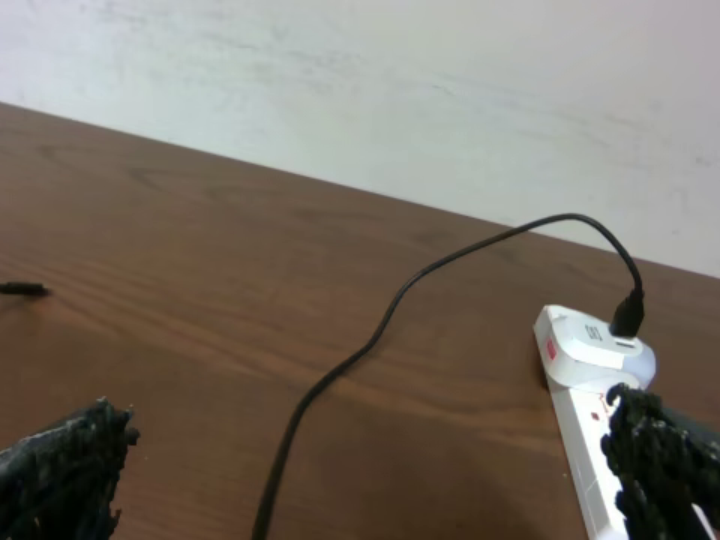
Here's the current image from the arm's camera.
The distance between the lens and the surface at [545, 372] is 35.6 cm.
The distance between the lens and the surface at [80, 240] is 41.4 cm.
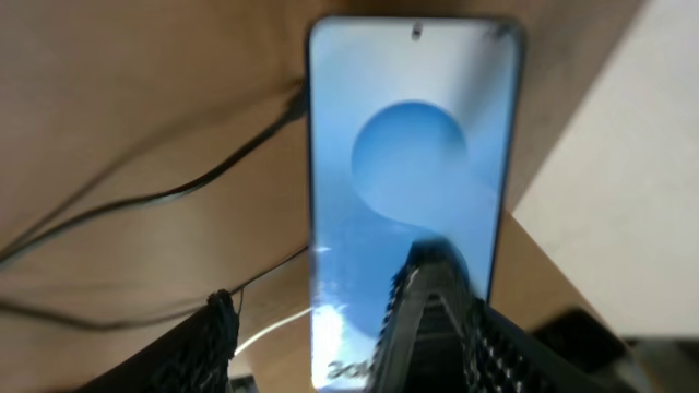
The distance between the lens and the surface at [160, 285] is 30.6 cm.
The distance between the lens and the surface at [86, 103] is 14.8 cm.
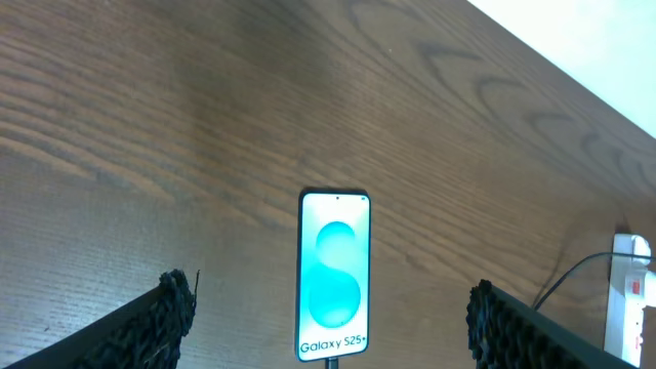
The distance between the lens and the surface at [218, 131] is 29.0 cm.
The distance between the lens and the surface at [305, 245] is 31.0 cm.
